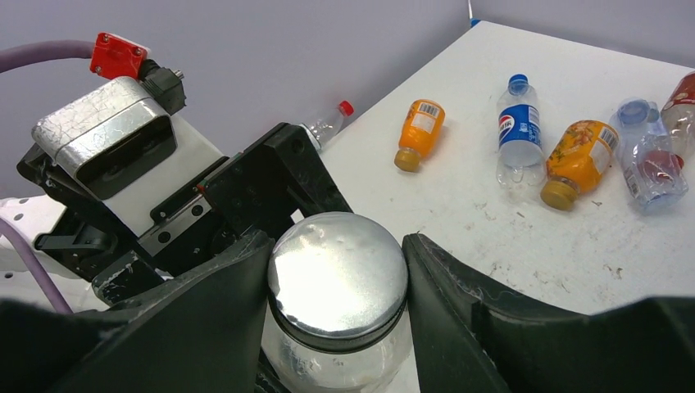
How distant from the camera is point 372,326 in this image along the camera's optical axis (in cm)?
9.7

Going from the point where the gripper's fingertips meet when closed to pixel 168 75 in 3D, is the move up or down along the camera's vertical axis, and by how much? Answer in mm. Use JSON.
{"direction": "up", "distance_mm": 68}

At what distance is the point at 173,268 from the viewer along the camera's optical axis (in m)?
0.182

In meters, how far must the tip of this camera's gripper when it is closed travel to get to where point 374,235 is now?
0.036

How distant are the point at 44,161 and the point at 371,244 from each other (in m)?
0.194

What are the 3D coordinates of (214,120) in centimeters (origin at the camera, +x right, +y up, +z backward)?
(-23.3, 13.4, -63.3)

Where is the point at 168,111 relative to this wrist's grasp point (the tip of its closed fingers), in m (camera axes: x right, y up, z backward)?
(-0.073, 0.054, -0.003)

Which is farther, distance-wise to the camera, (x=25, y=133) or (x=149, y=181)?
(x=25, y=133)

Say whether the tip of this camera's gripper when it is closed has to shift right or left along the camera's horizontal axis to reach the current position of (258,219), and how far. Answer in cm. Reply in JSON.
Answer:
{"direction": "left", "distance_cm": 4.5}

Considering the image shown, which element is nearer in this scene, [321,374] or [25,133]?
[321,374]

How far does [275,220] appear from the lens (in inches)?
8.12

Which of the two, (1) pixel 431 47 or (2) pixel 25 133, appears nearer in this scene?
(2) pixel 25 133

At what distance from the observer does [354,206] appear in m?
0.608

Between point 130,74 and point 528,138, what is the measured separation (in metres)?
0.485

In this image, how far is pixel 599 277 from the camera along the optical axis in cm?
40.4

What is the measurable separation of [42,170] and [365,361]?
0.682 feet

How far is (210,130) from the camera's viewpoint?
2.094 feet

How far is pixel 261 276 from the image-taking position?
9.4 cm

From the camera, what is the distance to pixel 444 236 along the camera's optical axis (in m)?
0.511

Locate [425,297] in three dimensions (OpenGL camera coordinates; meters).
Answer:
(0.018, -0.023, -0.080)

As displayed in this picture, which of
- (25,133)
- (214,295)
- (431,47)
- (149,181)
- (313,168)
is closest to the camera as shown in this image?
(214,295)

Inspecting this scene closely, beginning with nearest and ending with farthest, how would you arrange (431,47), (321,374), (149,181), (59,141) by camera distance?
(321,374) < (59,141) < (149,181) < (431,47)

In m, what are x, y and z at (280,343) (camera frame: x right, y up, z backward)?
(-0.020, -0.045, -0.109)

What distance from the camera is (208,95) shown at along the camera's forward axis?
60.5 cm

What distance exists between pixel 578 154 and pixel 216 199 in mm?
452

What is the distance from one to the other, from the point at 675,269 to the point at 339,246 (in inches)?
17.83

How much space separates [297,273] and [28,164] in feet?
0.616
